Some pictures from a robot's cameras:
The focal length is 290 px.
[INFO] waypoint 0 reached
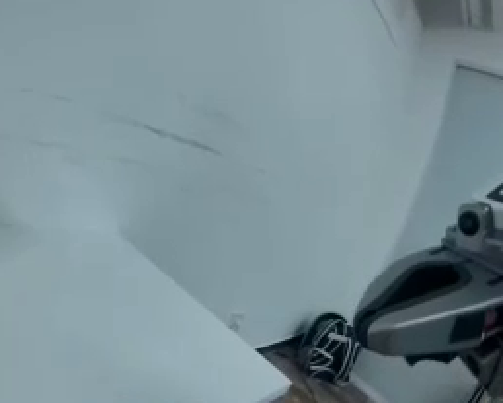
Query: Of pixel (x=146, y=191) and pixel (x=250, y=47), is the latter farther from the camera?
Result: yep
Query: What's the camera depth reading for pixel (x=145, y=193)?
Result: 81 centimeters
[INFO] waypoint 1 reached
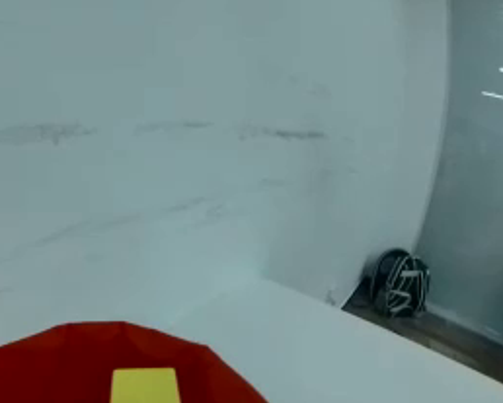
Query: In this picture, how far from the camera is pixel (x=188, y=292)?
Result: 46 centimeters
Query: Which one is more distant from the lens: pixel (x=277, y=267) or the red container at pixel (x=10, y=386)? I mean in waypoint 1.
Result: pixel (x=277, y=267)
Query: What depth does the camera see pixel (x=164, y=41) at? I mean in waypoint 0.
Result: 73 centimeters
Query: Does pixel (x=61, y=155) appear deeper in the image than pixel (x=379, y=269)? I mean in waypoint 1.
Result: nope
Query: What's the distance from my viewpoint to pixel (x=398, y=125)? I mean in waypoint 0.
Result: 221 centimeters
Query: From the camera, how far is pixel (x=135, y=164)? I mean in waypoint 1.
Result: 32 centimeters
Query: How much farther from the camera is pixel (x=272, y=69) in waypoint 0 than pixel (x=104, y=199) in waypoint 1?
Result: 77 centimeters
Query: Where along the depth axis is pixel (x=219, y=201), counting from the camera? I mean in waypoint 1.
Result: 48 centimeters
